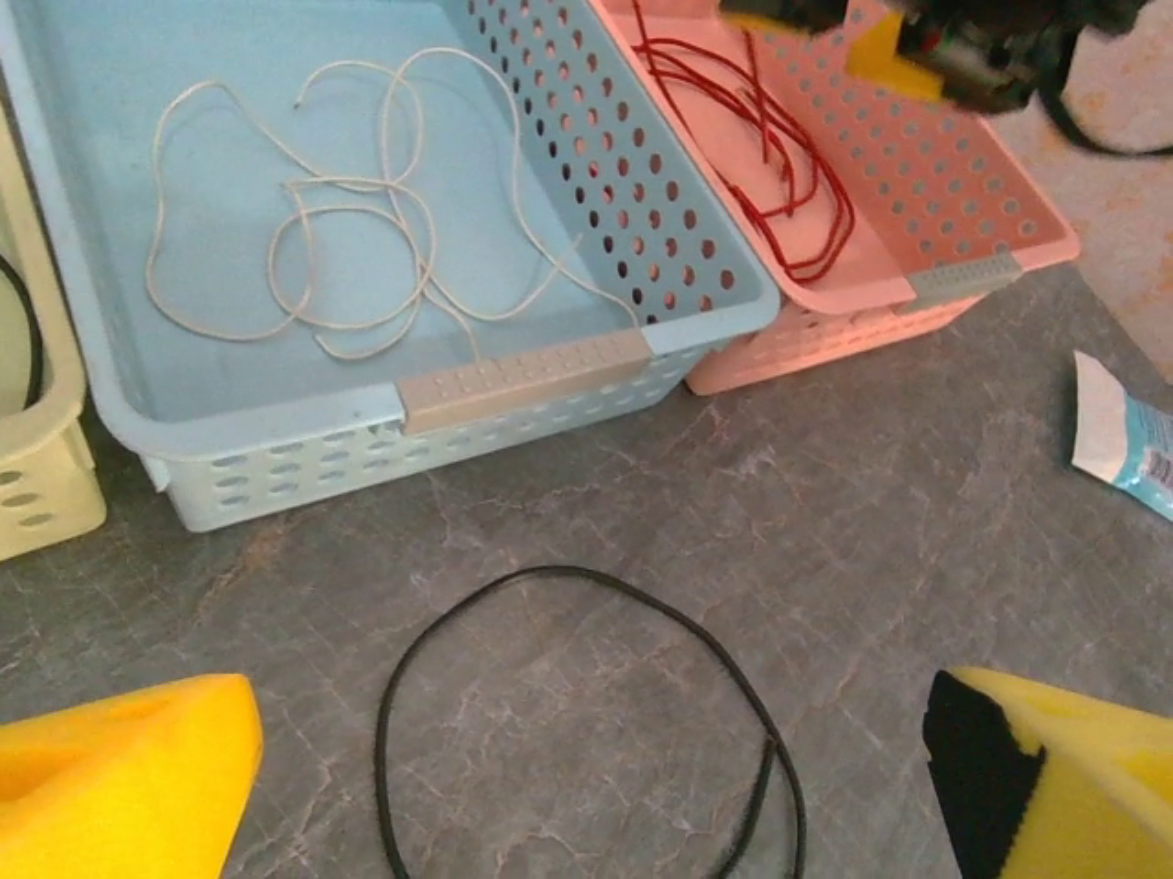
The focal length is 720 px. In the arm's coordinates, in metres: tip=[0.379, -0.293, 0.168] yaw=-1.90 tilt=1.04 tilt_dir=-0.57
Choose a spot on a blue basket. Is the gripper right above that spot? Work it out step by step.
Blue basket: pixel (246, 431)
Where the gripper would land: (404, 803)
Offset right in the picture ~ -0.057 m
Offset up in the picture ~ 0.069 m
Picture right, in the arm's axes = (cos(yaw), sin(yaw)) = (cos(-1.90), sin(-1.90)) = (-0.323, -0.946)
Picture up, in the arm's axes = (-sin(yaw), cos(yaw)) = (0.946, -0.323)
Move = offset right * picture right + offset up * picture up = -0.057 * (-0.323, -0.946) + 0.069 * (0.946, -0.323) = (0.084, 0.032) m
Goal = tip + move = (0.379, -0.293) + (0.084, 0.032) = (0.463, -0.261) m
Length of the move = sqrt(0.084**2 + 0.032**2) = 0.090 m
Lined up (within 0.02 m)? 0.090 >= 0.02, so no
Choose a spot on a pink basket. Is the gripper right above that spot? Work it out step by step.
Pink basket: pixel (955, 220)
Where the gripper would land: (404, 803)
Offset right in the picture ~ 0.259 m
Offset up in the picture ~ 0.293 m
Picture right, in the arm's axes = (cos(yaw), sin(yaw)) = (cos(-1.90), sin(-1.90)) = (-0.323, -0.946)
Picture up, in the arm's axes = (-sin(yaw), cos(yaw)) = (0.946, -0.323)
Move = offset right * picture right + offset up * picture up = 0.259 * (-0.323, -0.946) + 0.293 * (0.946, -0.323) = (0.194, -0.340) m
Goal = tip + move = (0.379, -0.293) + (0.194, -0.340) = (0.573, -0.633) m
Length of the move = sqrt(0.194**2 + (-0.340)**2) = 0.391 m
Lined up (within 0.02 m)? 0.391 >= 0.02, so no
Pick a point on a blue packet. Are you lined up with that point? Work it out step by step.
Blue packet: pixel (1122, 434)
Where the gripper would land: (404, 803)
Offset right in the picture ~ 0.375 m
Offset up in the picture ~ 0.193 m
Picture right, in the arm's axes = (cos(yaw), sin(yaw)) = (cos(-1.90), sin(-1.90)) = (-0.323, -0.946)
Picture up, in the arm's axes = (-sin(yaw), cos(yaw)) = (0.946, -0.323)
Move = offset right * picture right + offset up * picture up = 0.375 * (-0.323, -0.946) + 0.193 * (0.946, -0.323) = (0.061, -0.417) m
Goal = tip + move = (0.379, -0.293) + (0.061, -0.417) = (0.440, -0.710) m
Length of the move = sqrt(0.061**2 + (-0.417)**2) = 0.421 m
Lined up (within 0.02 m)? 0.421 >= 0.02, so no
